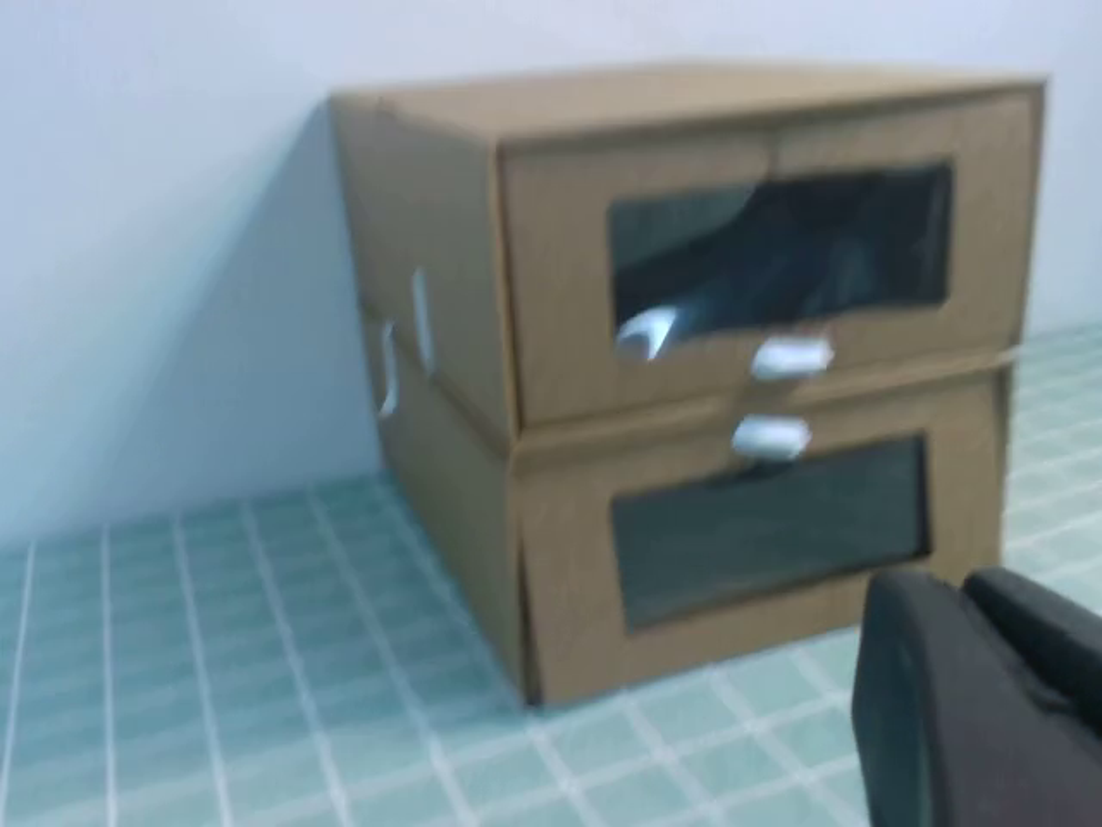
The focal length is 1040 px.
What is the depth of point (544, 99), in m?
0.518
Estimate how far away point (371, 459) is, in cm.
74.9
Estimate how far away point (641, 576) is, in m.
0.480
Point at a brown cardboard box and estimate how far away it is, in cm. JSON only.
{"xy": [488, 188], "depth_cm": 40.3}
